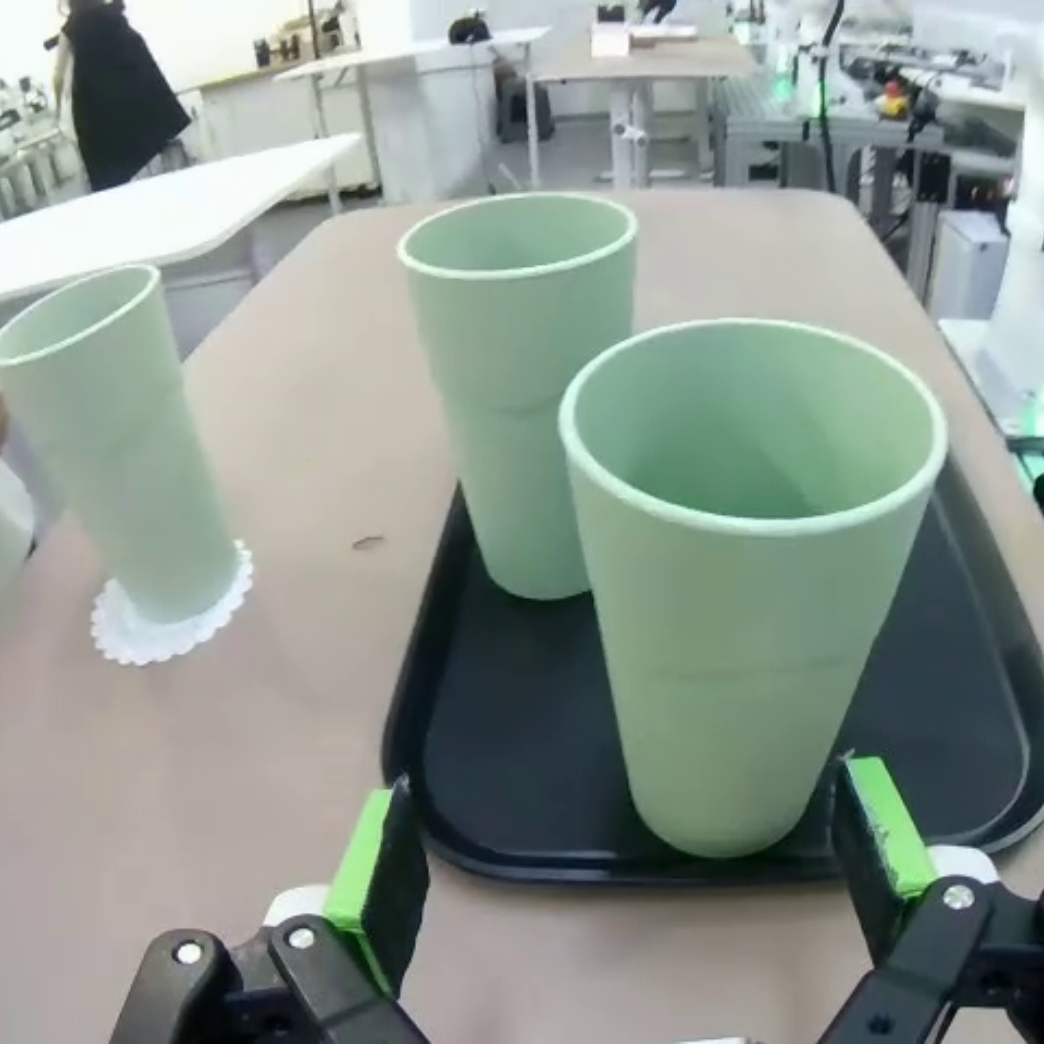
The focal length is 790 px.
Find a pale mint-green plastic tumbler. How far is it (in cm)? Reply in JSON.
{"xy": [520, 281], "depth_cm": 23.9}
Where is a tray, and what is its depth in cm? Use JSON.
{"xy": [501, 718], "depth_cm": 30.3}
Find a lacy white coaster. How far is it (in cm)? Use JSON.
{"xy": [129, 640], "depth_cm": 33.5}
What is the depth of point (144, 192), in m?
1.170
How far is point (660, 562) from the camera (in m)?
0.155
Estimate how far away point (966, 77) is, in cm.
197.3
